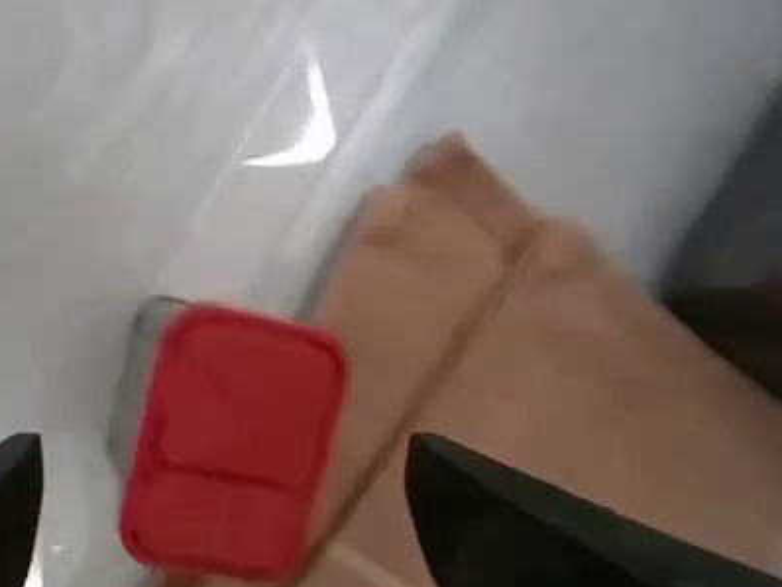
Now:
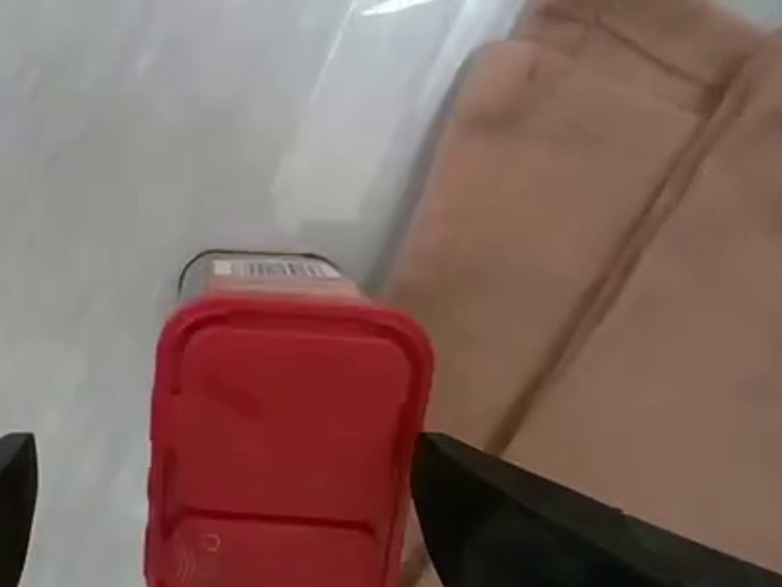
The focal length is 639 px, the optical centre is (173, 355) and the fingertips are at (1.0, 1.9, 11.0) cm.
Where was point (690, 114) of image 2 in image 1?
[500, 261]
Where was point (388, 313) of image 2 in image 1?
[324, 334]
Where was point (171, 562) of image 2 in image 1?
[147, 509]
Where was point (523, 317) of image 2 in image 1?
[389, 381]
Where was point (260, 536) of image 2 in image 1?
[220, 487]
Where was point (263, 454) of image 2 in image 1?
[230, 423]
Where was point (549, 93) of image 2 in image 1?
[418, 228]
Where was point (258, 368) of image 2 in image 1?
[234, 356]
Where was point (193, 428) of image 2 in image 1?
[183, 400]
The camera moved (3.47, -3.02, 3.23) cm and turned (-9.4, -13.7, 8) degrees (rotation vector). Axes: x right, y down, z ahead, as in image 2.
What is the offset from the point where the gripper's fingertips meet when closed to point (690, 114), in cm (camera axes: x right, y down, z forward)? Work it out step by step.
In image 1: (500, 261)
Lens distortion: small
Corrected for the turn = (500, 261) rotated by (9.4, 13.7, -8) degrees = (719, 54)
Shift in y = 54 - 114 = -60 px
Pixels from centre = 54 - 355 = -301 px
Depth = (focal length · move down - pixels from centre · move ahead) / shift = (639 · (-3.02) - (-301) · 3.23) / (-60) = (-1929.78 - (-972.23)) / (-60) = -957.55 / (-60) = 16.0 cm
Right of the camera ≈ 13.1 cm
Down from the camera ≈ -6.1 cm
From the fingertips = (right, down, depth) - fingertips = (13.1, -6.1, 16.0) - (1.0, 1.9, 11.0) = (12.1, -8.0, 5.0) cm
Would closing now pinch that exact spot? no
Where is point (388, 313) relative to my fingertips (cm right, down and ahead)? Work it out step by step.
In image 1: (324, 334)
Lens distortion: small
Corrected for the turn = (324, 334) rotated by (9.4, 13.7, -8) degrees = (491, 185)
Shift in y = 185 - 313 = -128 px
Pixels from centre = 185 - 355 = -170 px
Depth = (focal length · move down - pixels from centre · move ahead) / shift = (639 · (-3.02) - (-170) · 3.23) / (-128) = (-1929.78 - (-549.1)) / (-128) = -1380.68 / (-128) = 10.8 cm
Right of the camera = (x - centre x) · depth / focal length = (388 - 173) · 10.8 / 639 = 3.6 cm
Down from the camera = (y - centre y) · depth / focal length = (313 - 355) · 10.8 / 639 = -0.7 cm
From the fingertips = (right, down, depth) - fingertips = (3.6, -0.7, 10.8) - (1.0, 1.9, 11.0) = (2.6, -2.6, -0.2) cm
Would closing now pinch that exact spot? no
